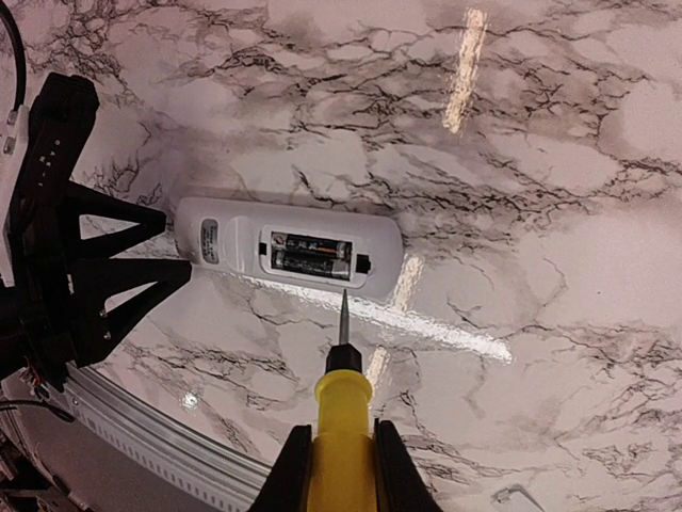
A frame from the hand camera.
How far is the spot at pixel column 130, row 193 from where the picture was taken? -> approximately 246 millimeters
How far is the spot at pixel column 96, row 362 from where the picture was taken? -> approximately 171 millimeters
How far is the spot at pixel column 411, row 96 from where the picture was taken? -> approximately 175 millimeters
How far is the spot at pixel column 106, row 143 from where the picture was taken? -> approximately 241 millimeters
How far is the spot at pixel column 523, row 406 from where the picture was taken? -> approximately 204 millimeters
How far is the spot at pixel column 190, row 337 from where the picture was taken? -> approximately 266 millimeters
